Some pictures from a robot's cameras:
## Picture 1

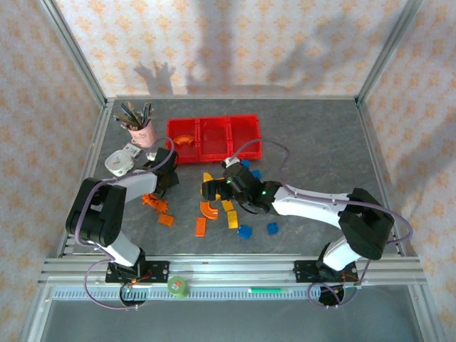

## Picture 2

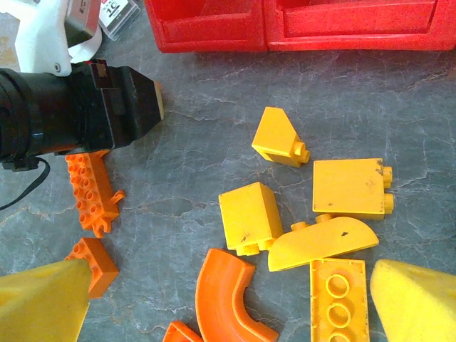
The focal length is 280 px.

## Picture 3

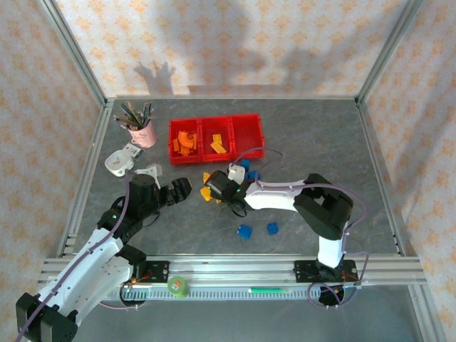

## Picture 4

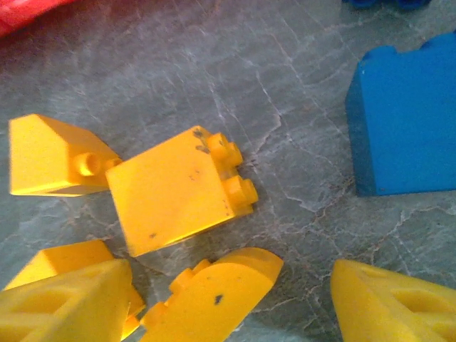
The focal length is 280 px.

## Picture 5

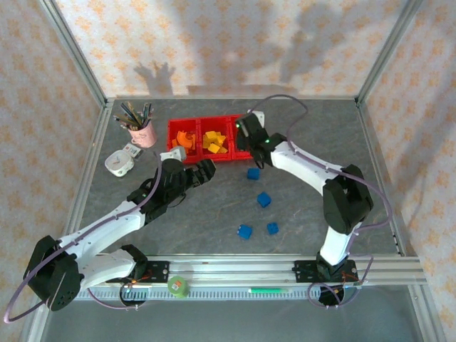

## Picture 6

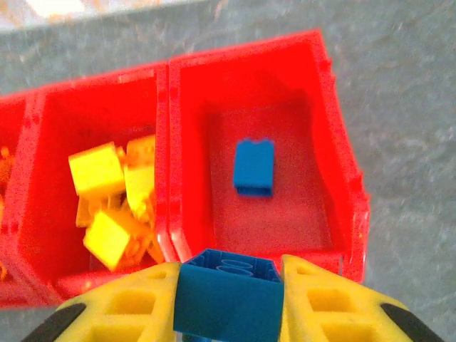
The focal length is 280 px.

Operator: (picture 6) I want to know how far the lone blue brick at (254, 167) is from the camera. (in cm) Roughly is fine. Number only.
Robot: 22
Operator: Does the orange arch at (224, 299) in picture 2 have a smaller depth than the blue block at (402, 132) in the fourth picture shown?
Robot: no
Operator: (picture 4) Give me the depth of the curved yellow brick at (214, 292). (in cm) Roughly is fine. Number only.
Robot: 8
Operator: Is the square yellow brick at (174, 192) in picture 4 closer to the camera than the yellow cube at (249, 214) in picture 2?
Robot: yes
